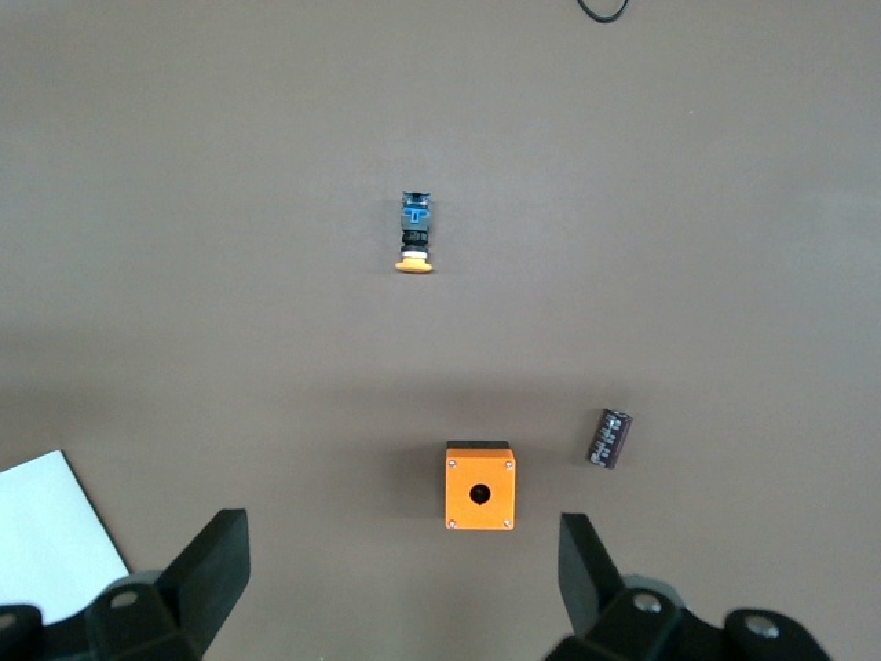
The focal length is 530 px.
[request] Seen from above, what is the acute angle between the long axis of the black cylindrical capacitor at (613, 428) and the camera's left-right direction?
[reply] 71°.
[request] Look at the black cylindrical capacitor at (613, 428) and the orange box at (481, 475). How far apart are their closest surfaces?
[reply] 92 millimeters.
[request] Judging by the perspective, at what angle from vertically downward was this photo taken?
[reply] 6°.
